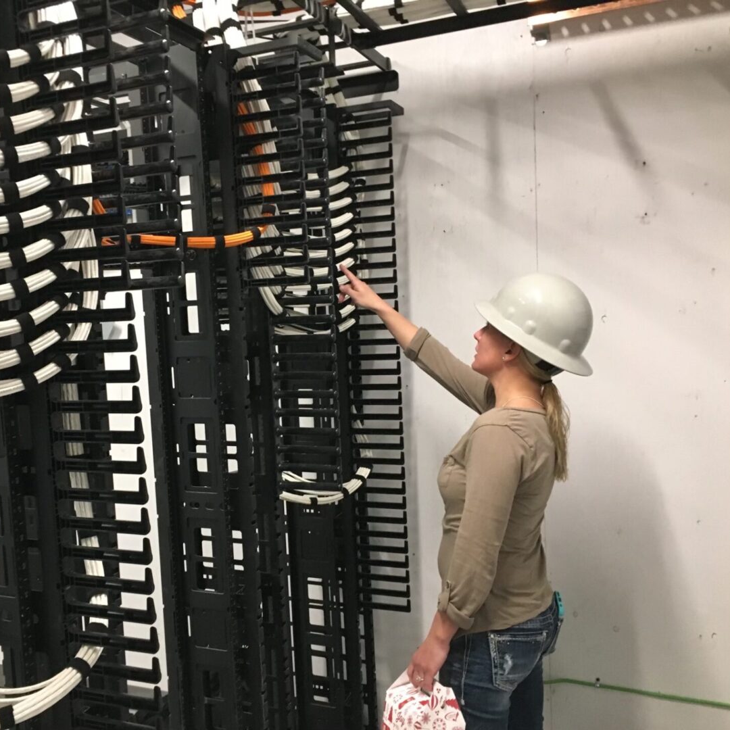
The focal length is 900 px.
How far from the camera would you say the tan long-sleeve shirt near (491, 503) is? 1900 mm
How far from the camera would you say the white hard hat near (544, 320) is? 2059 mm
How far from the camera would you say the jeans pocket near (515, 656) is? 2047 mm
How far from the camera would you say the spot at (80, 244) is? 1629 mm
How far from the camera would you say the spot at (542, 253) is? 2800 mm
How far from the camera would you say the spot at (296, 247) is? 2138 mm
